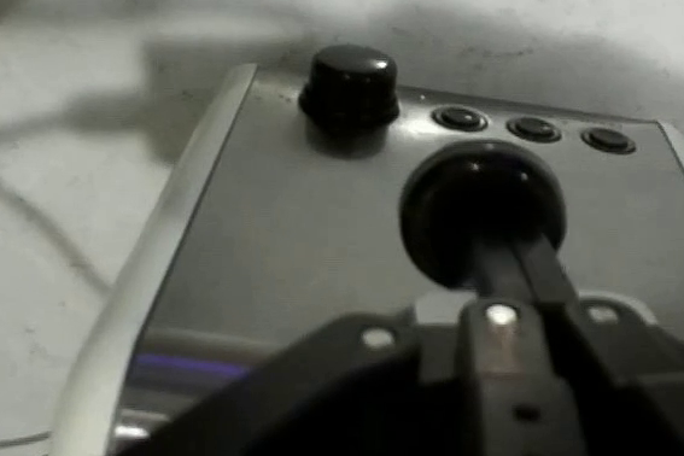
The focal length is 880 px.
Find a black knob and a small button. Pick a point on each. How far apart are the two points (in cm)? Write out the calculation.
Black knob: at (346, 99), depth ≈ 24.9 cm
Small button: at (545, 133), depth ≈ 25.9 cm
Offset in the image plane ≈ 5.9 cm
Depth offset = 25.9 − 24.9 = 1.0 cm
Straight-line distance = √(offset in the image plane² + depth offset²) = √(5.9² + 1.0²) = 6.0 cm
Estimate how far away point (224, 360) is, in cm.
17.2
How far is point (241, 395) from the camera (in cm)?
10.7
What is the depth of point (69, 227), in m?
0.35
